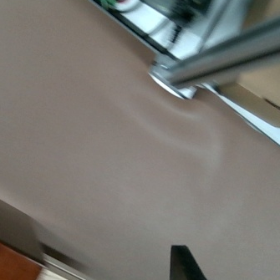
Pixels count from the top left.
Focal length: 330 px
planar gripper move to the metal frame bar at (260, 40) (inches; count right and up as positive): +6.6, +5.7
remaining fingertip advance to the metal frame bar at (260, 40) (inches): 6.1
